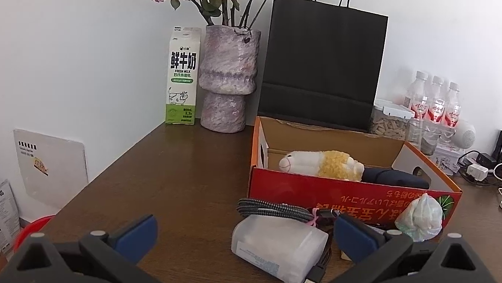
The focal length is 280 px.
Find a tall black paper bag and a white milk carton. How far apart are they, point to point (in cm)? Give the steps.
Tall black paper bag: pixel (325, 62), depth: about 55.5 cm
White milk carton: pixel (183, 81), depth: about 61.3 cm
Gap across the image: about 31.4 cm
Depth gap = 61.3 - 55.5 = 5.8 cm
Straight-line distance = sqrt(gap across the image^2 + depth gap^2) = sqrt(31.4^2 + 5.8^2) = 31.9 cm
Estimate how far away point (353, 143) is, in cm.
53.5
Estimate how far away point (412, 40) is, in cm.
59.7
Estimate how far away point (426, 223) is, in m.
0.281
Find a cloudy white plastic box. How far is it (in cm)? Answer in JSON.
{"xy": [278, 248], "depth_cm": 24.5}
